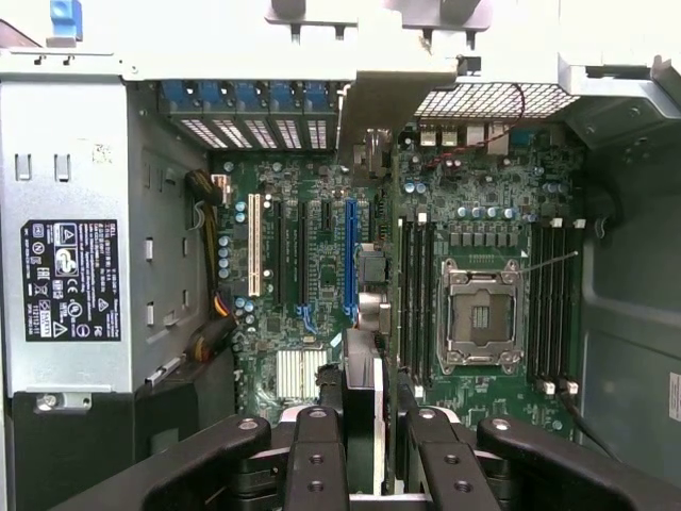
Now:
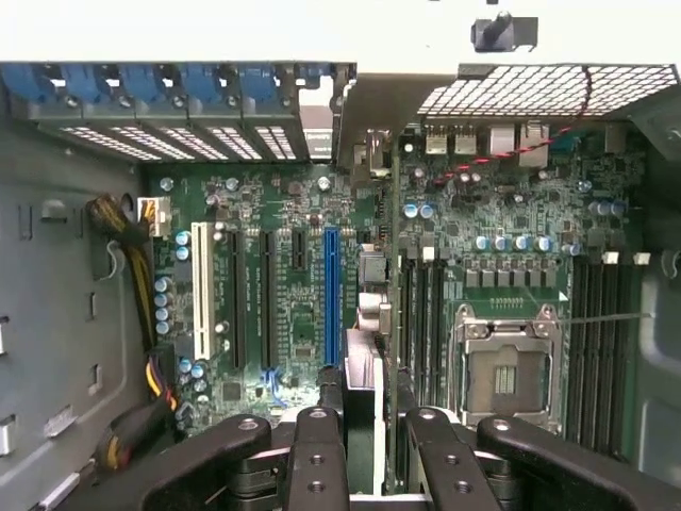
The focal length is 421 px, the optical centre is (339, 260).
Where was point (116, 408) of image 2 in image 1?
[194, 326]
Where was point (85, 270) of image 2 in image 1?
[182, 221]
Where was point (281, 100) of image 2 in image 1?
[328, 103]
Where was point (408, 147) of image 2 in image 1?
[407, 140]
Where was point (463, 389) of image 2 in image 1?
[449, 323]
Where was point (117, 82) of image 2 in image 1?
[225, 91]
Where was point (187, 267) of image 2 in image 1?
[243, 228]
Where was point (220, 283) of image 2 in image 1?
[267, 241]
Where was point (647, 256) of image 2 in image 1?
[583, 221]
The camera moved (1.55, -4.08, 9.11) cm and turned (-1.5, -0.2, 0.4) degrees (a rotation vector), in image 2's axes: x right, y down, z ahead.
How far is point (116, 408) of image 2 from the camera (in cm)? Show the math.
Match in image 1: (194, 326)
Lens distortion: small
With the camera's turn undone = (194, 326) rotated by (1.5, 0.2, -0.4) degrees = (197, 316)
Disparity in y = 316 - 408 = -92 px
Pixels from centre = 316 - 260 = 56 px
Depth = (focal length * move down - pixels from centre * move ahead) / disparity = (421 * (-4.08) - 56 * 9.11) / (-92) = (-1717.68 - 510.16) / (-92) = -2227.84 / (-92) = 24.2 cm
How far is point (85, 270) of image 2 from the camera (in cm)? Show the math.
Match in image 1: (182, 221)
Lens distortion: small
With the camera's turn undone = (182, 221) rotated by (1.5, 0.2, -0.4) degrees = (183, 211)
Disparity in x = 183 - 85 = 98 px
Pixels from centre = 183 - 339 = -156 px
Depth = (focal length * move right - pixels from centre * move ahead) / disparity = (421 * 1.55 - (-156) * 9.11) / 98 = (652.55 - (-1421.16)) / 98 = 2073.71 / 98 = 21.2 cm
